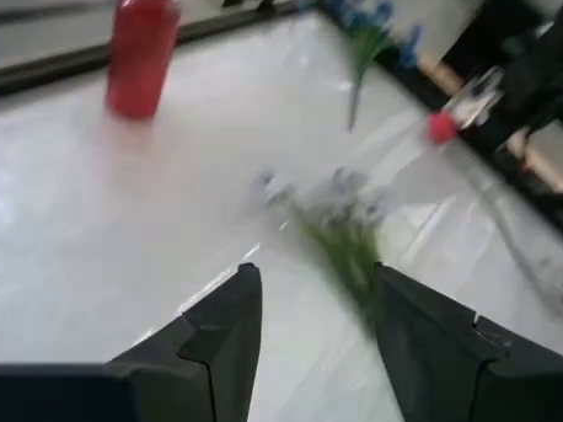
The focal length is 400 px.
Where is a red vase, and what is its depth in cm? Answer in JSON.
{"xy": [146, 11], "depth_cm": 30.5}
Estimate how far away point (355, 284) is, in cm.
39.8
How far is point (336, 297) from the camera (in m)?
0.390
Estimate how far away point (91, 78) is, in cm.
40.7
